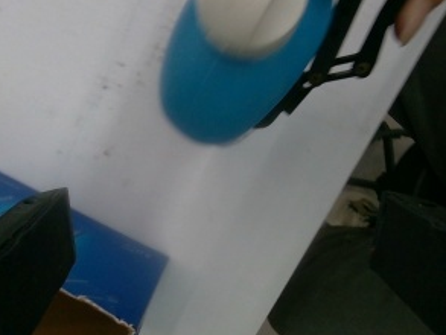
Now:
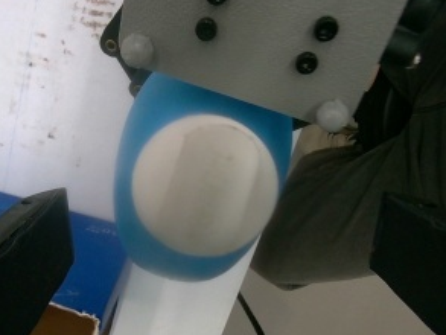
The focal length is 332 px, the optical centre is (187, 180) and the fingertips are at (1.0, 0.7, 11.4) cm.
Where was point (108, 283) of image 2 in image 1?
[144, 297]
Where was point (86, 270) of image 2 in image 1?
[123, 282]
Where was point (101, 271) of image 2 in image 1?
[137, 285]
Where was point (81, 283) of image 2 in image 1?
[120, 293]
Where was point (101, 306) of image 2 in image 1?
[137, 317]
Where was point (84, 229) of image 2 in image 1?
[118, 246]
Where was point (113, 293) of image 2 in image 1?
[148, 308]
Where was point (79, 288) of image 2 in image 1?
[118, 297]
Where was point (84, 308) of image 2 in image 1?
[122, 316]
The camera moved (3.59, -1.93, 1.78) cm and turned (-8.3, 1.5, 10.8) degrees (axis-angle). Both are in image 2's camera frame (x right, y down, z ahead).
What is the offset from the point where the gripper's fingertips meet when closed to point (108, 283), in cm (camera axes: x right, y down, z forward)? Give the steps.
Same point in image 1: (144, 297)
Lens distortion: small
Corrected for the turn = (144, 297) rotated by (8.3, -1.5, -10.8) degrees = (155, 252)
Parallax in x = 155 - 108 = 47 px
Pixels from centre = 155 - 187 = -32 px
Depth = (focal length * move right - pixels from centre * move ahead) / parallax = (332 * 3.59 - (-32) * 1.78) / 47 = (1191.88 - (-56.96)) / 47 = 1248.84 / 47 = 26.6 cm
Right of the camera ≈ -6.3 cm
Down from the camera ≈ 8.4 cm
Offset = (right, down, depth) - fingertips = (-6.3, 8.4, 26.6) - (1.0, 0.7, 11.4) = (-7.3, 7.7, 15.2) cm
Between the fingers? no
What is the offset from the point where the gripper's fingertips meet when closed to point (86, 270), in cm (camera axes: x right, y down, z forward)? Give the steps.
Same point in image 1: (123, 282)
Lens distortion: small
Corrected for the turn = (123, 282) rotated by (8.3, -1.5, -10.8) degrees = (132, 242)
Parallax in x = 132 - 86 = 46 px
Pixels from centre = 132 - 187 = -55 px
Depth = (focal length * move right - pixels from centre * move ahead) / parallax = (332 * 3.59 - (-55) * 1.78) / 46 = (1191.88 - (-97.9)) / 46 = 1289.78 / 46 = 28.0 cm
Right of the camera = (x - centre x) * depth / focal length = (86 - 187) * 28.0 / 332 = -8.5 cm
Down from the camera = (y - centre y) * depth / focal length = (270 - 180) * 28.0 / 332 = 7.6 cm
Offset = (right, down, depth) - fingertips = (-8.5, 7.6, 28.0) - (1.0, 0.7, 11.4) = (-9.5, 6.9, 16.6) cm
Between the fingers? no
